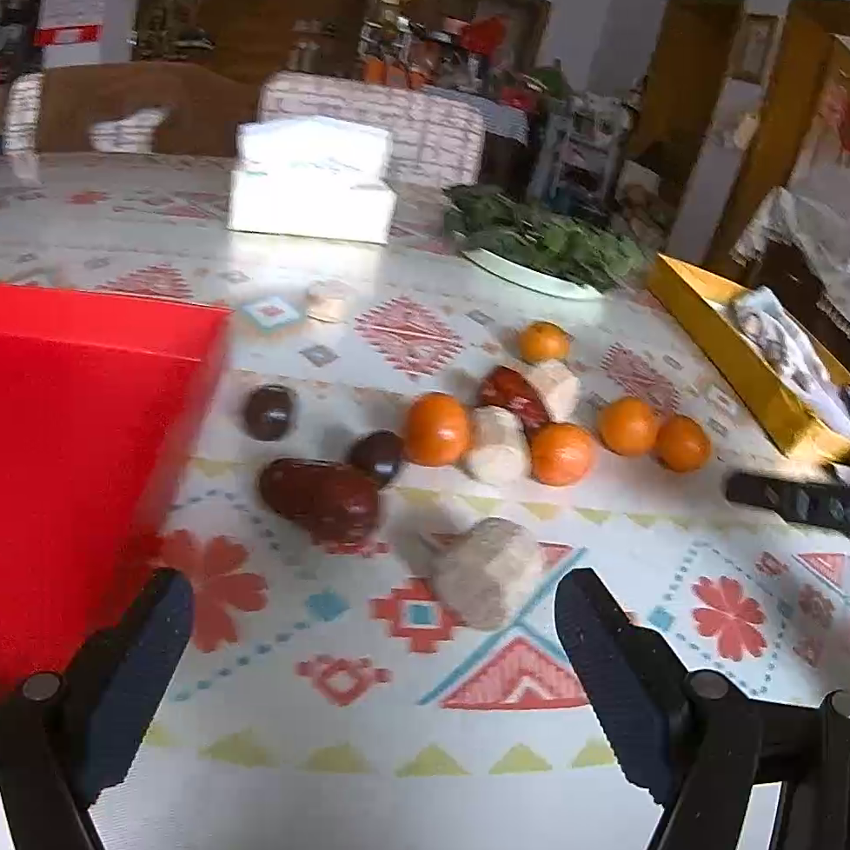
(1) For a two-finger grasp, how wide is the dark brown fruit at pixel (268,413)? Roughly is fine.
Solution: I'd say 23mm.
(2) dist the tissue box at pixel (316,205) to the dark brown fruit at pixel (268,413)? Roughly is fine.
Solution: Around 262mm, point to point.
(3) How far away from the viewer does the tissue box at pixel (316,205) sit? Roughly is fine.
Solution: Looks like 418mm.
